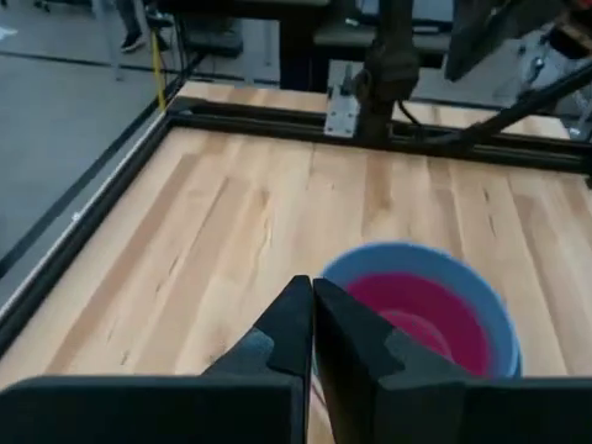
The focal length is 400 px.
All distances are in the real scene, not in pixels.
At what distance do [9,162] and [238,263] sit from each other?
216.1 centimetres

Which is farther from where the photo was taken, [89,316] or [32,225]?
[32,225]

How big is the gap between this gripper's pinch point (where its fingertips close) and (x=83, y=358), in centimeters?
39.8

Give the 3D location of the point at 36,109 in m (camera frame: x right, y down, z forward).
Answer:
(-1.665, -0.724, 2.468)

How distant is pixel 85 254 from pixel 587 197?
74.2cm

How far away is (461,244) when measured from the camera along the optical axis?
0.55m

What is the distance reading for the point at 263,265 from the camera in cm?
50.9

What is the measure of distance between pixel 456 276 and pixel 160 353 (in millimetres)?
304

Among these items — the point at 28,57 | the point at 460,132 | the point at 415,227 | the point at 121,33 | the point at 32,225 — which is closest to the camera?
the point at 415,227

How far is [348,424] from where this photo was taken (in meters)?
0.07

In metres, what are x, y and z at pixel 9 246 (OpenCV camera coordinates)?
(-1.221, 0.102, 1.627)

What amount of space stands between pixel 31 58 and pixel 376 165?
3464 millimetres

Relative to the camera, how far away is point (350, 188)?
2.060 ft

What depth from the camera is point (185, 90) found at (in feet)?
2.75

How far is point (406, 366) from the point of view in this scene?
0.06 m

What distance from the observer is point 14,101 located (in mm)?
2528

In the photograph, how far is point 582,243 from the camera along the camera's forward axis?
0.56 metres

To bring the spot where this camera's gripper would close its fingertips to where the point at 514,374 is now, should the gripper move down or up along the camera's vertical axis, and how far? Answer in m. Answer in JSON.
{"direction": "down", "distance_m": 0.082}

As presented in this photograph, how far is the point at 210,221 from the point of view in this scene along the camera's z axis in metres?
0.56

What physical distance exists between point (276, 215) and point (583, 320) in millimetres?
394

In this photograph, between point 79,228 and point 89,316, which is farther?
point 79,228

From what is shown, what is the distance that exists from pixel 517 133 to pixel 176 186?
2.027ft

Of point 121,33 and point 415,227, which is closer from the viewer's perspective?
point 415,227

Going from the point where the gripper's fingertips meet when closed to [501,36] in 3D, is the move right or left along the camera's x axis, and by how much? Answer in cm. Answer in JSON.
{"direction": "right", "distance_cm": 15.1}

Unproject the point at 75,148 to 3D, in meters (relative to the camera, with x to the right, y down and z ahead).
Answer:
(-1.228, -0.409, 2.161)

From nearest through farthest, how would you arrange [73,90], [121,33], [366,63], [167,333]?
[167,333], [366,63], [73,90], [121,33]

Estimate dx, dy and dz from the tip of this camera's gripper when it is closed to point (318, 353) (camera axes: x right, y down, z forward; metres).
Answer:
(0.000, 0.011, -0.016)
